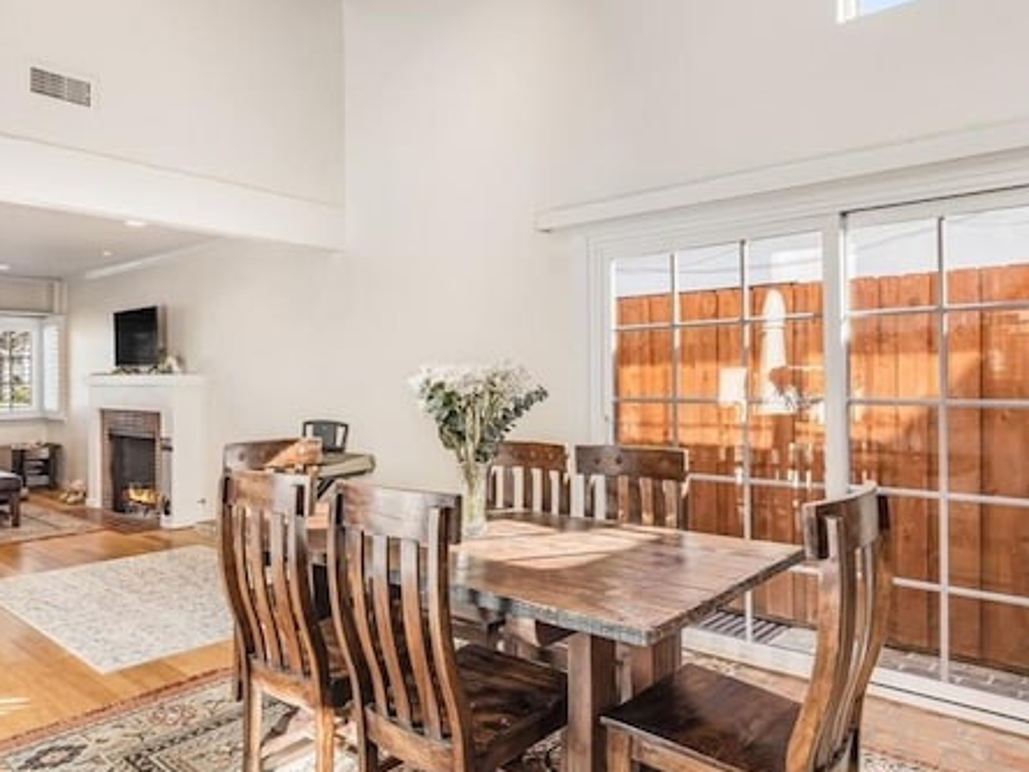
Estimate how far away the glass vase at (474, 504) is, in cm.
261.9
